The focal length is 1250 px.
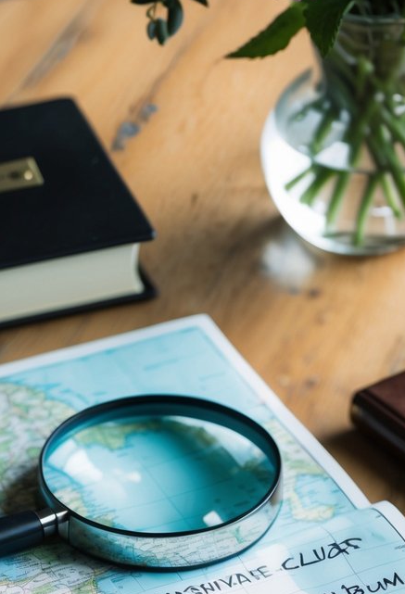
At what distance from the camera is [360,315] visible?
3.47ft

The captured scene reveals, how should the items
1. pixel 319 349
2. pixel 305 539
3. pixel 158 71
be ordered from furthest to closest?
pixel 158 71, pixel 319 349, pixel 305 539

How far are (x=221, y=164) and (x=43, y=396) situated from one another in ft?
1.27

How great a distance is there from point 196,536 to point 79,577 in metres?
0.08

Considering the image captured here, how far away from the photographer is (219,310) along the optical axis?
1063mm

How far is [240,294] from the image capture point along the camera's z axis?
1082 mm

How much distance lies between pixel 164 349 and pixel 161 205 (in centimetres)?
24

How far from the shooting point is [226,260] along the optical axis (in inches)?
44.0

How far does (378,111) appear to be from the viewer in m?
1.04

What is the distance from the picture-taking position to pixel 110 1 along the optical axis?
4.89 ft

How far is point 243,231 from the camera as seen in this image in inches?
45.4

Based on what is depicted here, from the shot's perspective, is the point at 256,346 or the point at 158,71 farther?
the point at 158,71

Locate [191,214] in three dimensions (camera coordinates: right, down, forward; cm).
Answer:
(-1, -8, 117)

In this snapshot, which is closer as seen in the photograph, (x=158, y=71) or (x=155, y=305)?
(x=155, y=305)

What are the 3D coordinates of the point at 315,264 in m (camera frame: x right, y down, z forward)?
(0.10, -0.03, 1.11)

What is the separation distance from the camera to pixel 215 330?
1003mm

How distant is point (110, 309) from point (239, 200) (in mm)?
198

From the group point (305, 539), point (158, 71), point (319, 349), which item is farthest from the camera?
point (158, 71)

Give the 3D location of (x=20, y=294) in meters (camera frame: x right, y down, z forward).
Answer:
(-0.15, 0.00, 1.04)

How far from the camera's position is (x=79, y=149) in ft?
3.73

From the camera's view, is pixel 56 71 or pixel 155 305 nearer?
pixel 155 305

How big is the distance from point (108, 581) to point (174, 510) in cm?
7

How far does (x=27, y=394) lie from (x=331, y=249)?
1.07 feet
